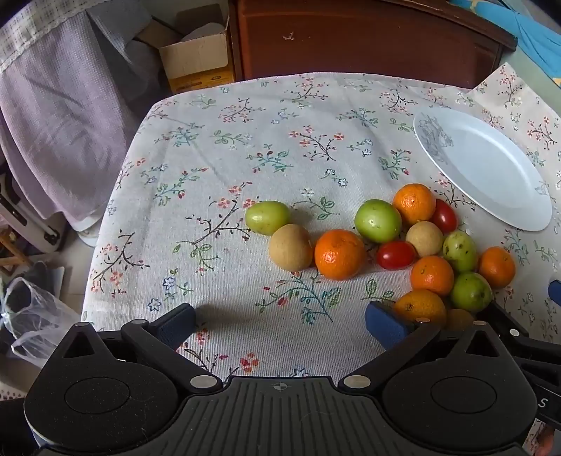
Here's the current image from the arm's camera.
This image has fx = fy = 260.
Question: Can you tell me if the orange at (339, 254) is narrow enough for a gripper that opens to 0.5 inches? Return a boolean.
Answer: false

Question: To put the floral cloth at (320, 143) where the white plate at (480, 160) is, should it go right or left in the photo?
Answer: right

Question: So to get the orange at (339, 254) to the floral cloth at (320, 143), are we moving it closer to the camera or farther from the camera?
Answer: farther

